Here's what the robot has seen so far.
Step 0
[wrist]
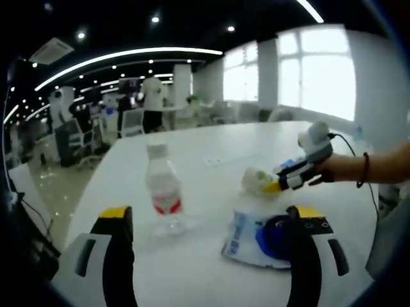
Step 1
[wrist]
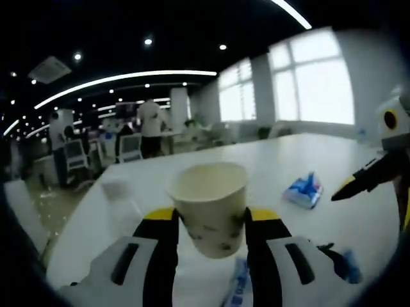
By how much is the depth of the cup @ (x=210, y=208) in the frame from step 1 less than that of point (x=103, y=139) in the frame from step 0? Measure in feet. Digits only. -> 8.9
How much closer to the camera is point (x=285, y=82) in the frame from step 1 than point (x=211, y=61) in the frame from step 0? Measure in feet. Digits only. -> 8.0
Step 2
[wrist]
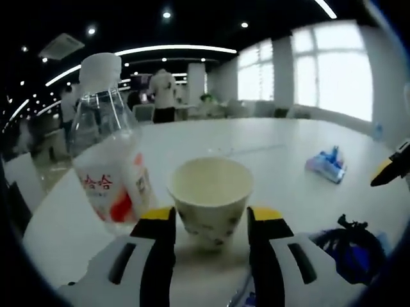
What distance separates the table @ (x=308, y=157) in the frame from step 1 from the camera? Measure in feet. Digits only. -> 2.1
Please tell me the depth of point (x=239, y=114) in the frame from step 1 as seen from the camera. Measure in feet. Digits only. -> 12.2
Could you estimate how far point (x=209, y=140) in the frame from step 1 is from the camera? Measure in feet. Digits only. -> 9.8
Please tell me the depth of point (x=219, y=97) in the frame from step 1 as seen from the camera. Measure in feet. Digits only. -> 14.7
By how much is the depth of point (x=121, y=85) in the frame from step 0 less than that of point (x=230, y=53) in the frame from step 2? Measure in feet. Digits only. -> 6.1
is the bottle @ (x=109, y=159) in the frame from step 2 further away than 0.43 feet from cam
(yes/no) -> No.
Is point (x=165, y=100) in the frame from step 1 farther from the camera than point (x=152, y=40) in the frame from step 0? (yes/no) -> Yes.
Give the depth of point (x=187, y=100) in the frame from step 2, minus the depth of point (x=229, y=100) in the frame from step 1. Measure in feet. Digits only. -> 4.3
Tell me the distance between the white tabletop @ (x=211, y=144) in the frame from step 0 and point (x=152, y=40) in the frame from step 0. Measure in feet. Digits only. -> 12.8
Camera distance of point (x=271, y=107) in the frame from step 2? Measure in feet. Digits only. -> 7.3
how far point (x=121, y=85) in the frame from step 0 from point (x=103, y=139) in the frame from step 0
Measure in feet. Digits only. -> 5.0
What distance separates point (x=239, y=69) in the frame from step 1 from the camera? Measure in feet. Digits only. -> 10.7
